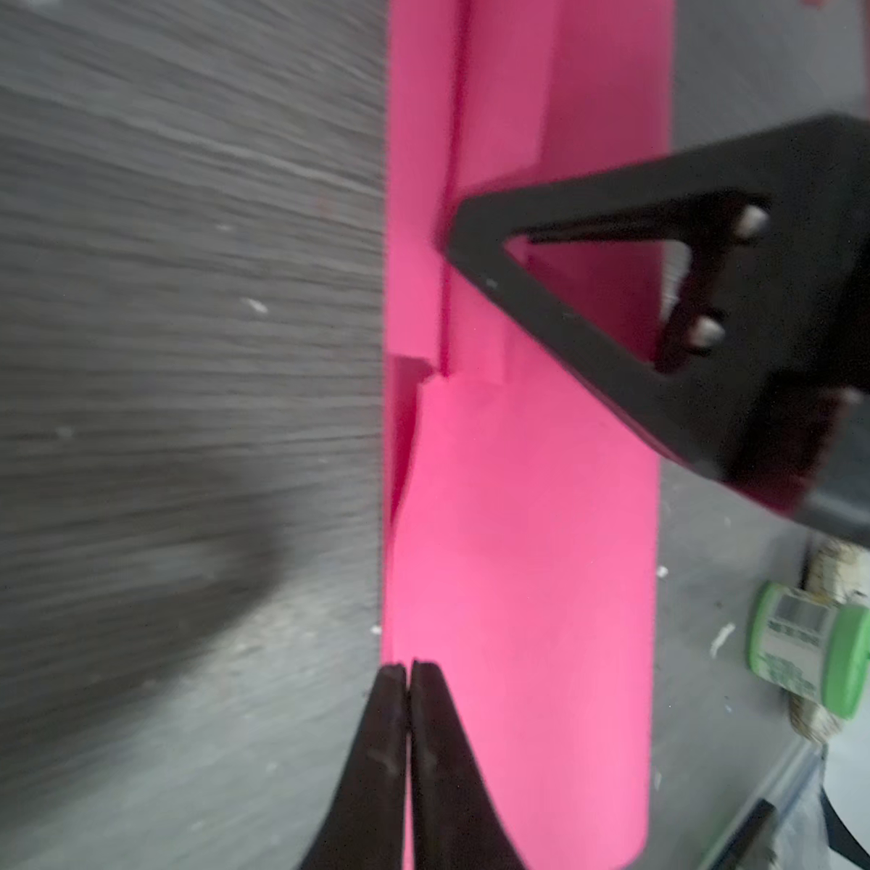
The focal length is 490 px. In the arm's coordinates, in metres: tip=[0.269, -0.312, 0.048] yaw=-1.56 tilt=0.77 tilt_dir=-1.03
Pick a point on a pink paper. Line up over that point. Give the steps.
Pink paper: pixel (520, 478)
Spot straight below the gripper: (321, 630)
Gap right in the picture ≈ 0.053 m
Gap up in the picture ≈ 0.030 m
Picture right, in the arm's axes = (cos(yaw), sin(yaw)) = (cos(-1.56), sin(-1.56)) = (0.011, -1.000)
Picture up, in the arm's axes = (-sin(yaw), cos(yaw)) = (1.000, 0.011)
Move = gap right × picture right + gap up × picture up = 0.053 × (0.011, -1.000) + 0.030 × (1.000, 0.011) = (0.031, -0.053) m
Target = tip + move = (0.269, -0.312) + (0.031, -0.053) = (0.300, -0.365) m
Length of the move = √(0.031² + (-0.053)²) = 0.061 m
Lined up to begin with (within 0.02 m)? 0.061 ≥ 0.02, so no
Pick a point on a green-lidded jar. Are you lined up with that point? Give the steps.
Green-lidded jar: pixel (810, 636)
Spot straight below the gripper: (321, 630)
Gap right in the picture ≈ 0.337 m
Gap up in the picture ≈ -0.106 m
Picture right, in the arm's axes = (cos(yaw), sin(yaw)) = (cos(-1.56), sin(-1.56)) = (0.011, -1.000)
Picture up, in the arm's axes = (-sin(yaw), cos(yaw)) = (1.000, 0.011)
Move = gap right × picture right + gap up × picture up = 0.337 × (0.011, -1.000) + (-0.106) × (1.000, 0.011) = (-0.102, -0.338) m
Target = tip + move = (0.269, -0.312) + (-0.102, -0.338) = (0.167, -0.650) m
Length of the move = √((-0.102)² + (-0.338)²) = 0.353 m
Lined up (within 0.02 m)? 0.353 ≥ 0.02, so no
